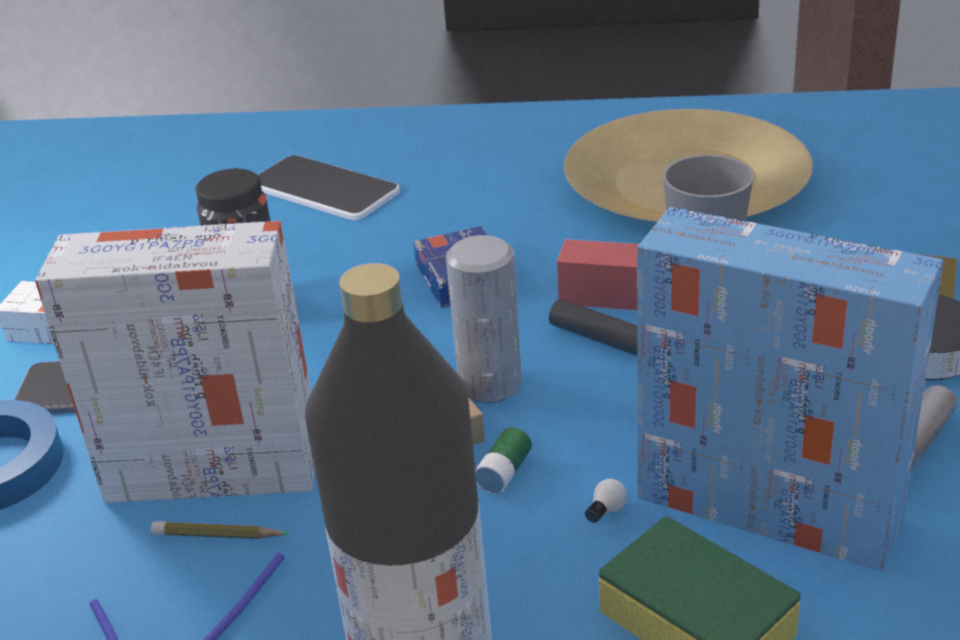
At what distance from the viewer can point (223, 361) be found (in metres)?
0.918

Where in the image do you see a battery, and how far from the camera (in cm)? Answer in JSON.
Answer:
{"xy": [503, 460], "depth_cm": 96.5}

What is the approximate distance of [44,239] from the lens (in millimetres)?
1347

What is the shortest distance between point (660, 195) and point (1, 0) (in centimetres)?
334.5

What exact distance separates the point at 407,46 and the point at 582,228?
234.5cm

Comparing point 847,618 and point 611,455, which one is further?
point 611,455

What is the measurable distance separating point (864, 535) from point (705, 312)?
191 millimetres

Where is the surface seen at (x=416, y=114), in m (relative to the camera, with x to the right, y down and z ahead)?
(-0.076, -0.245, 1.536)

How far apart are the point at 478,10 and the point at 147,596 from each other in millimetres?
2846

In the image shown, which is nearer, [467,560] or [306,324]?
[467,560]

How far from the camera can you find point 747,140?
1393mm

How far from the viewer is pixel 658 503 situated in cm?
94.7

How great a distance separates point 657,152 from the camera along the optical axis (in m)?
1.403

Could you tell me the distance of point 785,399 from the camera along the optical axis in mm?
840

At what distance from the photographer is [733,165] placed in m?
1.155

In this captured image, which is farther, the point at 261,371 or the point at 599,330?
the point at 599,330

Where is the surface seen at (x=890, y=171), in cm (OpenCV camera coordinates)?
(42.6, -15.4, 134.0)

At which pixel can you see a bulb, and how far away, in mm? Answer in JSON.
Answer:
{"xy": [606, 499], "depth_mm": 930}

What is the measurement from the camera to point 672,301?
2.766ft
